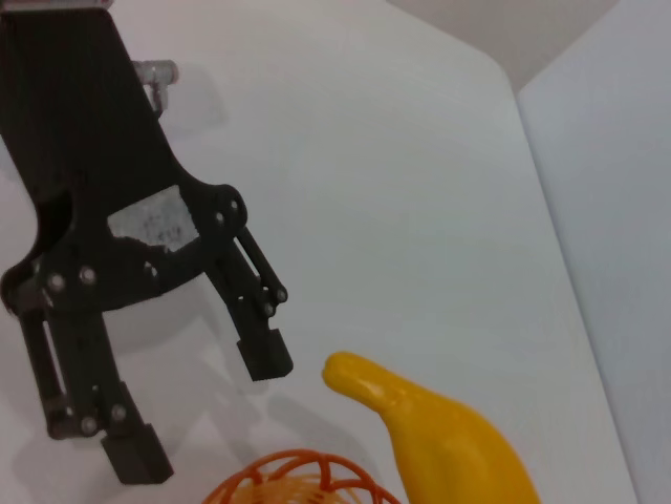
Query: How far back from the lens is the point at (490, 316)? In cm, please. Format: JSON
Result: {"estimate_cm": 43.4}
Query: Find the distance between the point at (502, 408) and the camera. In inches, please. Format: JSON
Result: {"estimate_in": 15.6}
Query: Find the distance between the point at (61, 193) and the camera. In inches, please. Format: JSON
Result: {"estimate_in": 7.6}
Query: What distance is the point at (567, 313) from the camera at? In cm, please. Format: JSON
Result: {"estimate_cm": 48.4}
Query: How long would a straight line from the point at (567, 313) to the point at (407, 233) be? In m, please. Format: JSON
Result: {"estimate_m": 0.149}
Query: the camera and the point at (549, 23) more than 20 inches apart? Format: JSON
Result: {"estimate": true}
